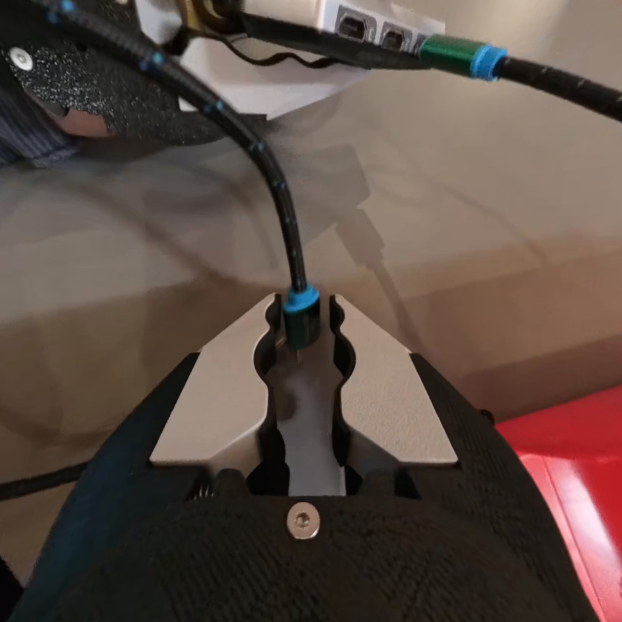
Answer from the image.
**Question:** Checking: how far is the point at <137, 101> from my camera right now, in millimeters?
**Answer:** 124 millimeters

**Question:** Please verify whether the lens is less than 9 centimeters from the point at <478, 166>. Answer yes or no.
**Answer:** no

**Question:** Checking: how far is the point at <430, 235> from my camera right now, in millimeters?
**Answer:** 187 millimeters

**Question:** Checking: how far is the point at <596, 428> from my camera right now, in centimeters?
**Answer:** 10.3 centimeters

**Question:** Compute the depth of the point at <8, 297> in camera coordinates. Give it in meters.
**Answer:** 0.150 meters

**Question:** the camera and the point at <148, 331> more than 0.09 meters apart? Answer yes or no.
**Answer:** yes

